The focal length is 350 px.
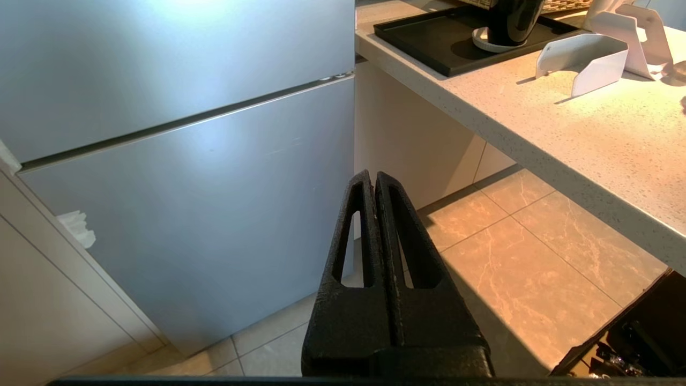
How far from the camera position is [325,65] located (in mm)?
694

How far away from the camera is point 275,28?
0.60 metres

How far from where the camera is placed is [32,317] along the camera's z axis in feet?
2.65

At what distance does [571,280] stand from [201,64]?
1405 mm

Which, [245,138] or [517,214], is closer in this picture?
[245,138]

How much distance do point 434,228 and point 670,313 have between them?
2.440 ft

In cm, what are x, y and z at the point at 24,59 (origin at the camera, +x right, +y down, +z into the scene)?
(-42.5, -17.8, 46.1)

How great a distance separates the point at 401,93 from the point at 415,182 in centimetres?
40.2

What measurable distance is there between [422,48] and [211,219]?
0.58 m

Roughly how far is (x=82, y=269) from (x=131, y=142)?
40.4cm

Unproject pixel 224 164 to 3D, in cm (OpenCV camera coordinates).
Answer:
(-24.6, -5.9, 71.8)

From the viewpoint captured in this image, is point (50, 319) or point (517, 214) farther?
point (517, 214)

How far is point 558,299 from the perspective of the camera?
123.1 centimetres

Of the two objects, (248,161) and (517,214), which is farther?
(517,214)

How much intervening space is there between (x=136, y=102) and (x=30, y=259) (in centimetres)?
45.5

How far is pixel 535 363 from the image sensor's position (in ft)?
3.53

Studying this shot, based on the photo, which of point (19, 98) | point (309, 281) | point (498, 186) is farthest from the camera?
point (498, 186)

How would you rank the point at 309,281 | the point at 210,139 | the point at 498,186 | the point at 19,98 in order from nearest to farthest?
the point at 19,98, the point at 210,139, the point at 309,281, the point at 498,186

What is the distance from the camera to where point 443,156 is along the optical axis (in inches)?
49.29

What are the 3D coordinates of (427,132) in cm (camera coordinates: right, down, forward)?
(27.2, -19.7, 112.2)

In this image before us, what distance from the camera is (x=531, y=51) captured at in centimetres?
67.5

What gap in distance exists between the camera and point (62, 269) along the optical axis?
76.8 centimetres

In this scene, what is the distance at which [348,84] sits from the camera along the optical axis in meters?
0.75
